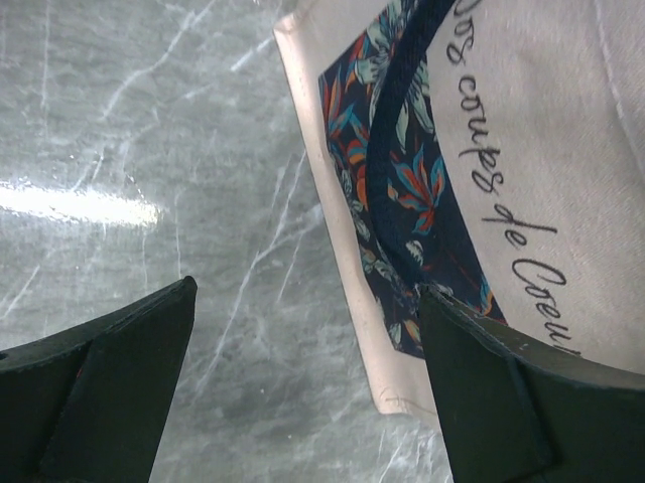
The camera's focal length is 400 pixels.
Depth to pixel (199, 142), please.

29.5 cm

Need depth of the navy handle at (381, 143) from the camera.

19.1 cm

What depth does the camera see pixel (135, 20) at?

28.2 cm

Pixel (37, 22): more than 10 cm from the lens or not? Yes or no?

yes

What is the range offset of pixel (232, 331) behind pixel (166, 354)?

17.3 cm

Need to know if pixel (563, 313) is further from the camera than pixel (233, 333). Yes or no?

no

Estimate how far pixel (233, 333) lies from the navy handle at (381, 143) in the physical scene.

18.4 cm

